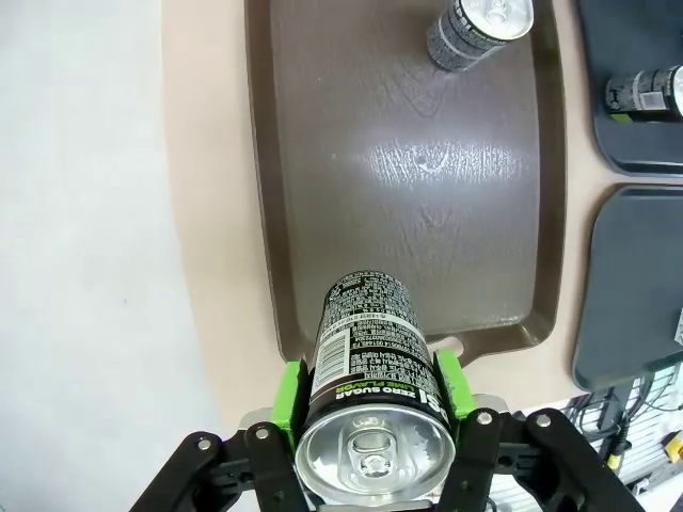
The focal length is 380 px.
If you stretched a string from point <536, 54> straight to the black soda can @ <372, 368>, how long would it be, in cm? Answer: 35.3 cm
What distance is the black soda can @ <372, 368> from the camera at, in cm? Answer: Maybe 11.4 cm.
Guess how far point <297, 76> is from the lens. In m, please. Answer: Close to 0.305 m.
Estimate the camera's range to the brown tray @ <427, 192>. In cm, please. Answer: 34.5 cm from the camera.
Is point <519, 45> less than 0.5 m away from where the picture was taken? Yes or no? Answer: yes
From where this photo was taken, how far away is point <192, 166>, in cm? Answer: Close to 32.9 cm.
